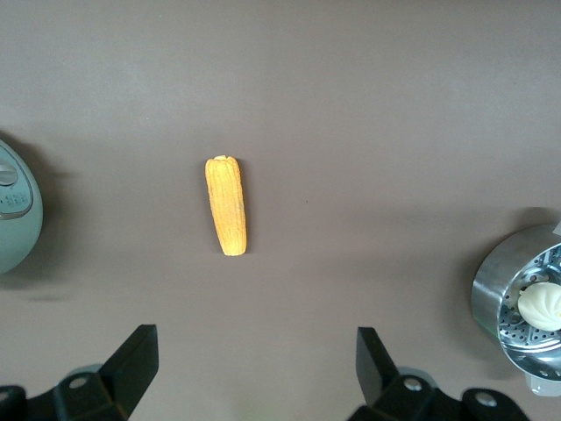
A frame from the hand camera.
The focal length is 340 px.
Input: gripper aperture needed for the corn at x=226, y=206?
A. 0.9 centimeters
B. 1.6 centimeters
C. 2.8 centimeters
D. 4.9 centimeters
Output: D
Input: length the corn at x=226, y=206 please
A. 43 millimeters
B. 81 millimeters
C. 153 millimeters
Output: C
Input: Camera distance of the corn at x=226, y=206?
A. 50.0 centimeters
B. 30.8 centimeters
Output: A
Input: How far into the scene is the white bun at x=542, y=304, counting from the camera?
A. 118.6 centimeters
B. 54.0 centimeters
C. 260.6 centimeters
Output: B
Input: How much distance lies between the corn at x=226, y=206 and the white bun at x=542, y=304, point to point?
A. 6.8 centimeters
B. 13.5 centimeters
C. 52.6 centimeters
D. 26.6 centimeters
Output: C
